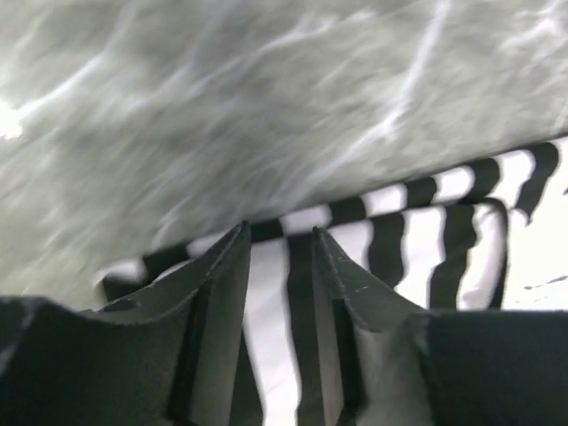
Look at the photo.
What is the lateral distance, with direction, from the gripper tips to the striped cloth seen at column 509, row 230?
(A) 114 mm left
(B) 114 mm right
B

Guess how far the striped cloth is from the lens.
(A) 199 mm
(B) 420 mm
A

